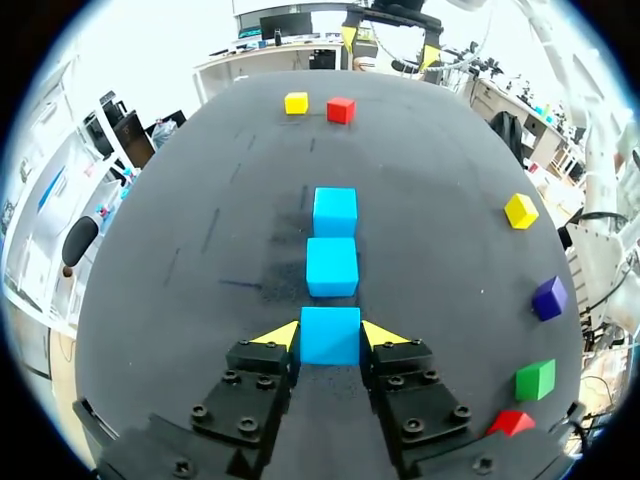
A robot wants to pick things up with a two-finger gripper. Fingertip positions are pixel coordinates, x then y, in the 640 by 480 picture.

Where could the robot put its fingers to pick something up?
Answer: [[293, 274], [368, 272]]

